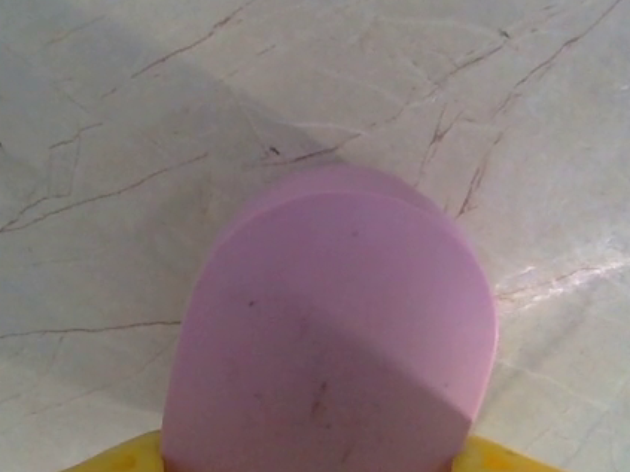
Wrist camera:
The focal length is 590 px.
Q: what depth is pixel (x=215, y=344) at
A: Around 72 mm.
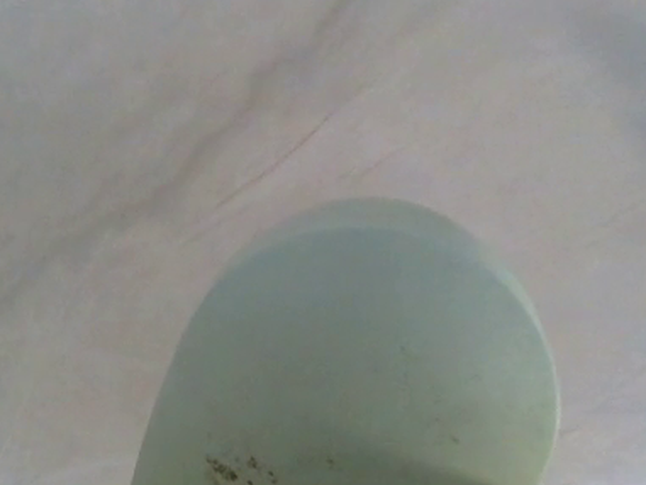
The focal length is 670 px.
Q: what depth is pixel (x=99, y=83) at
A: Around 154 mm.
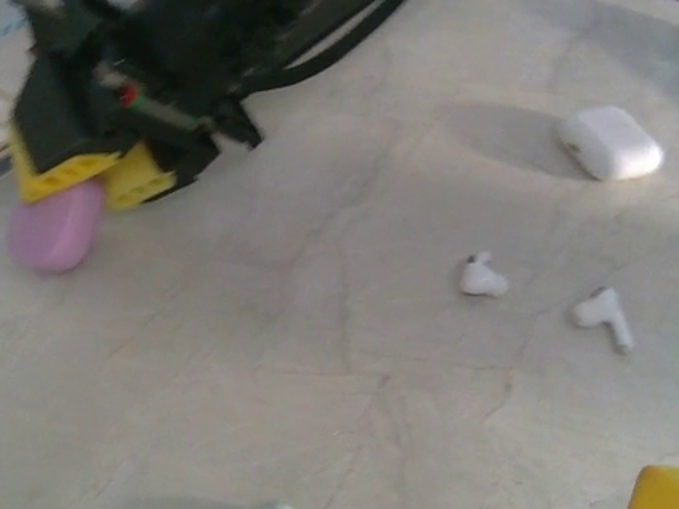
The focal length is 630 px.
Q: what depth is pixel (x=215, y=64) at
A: Around 267 mm.
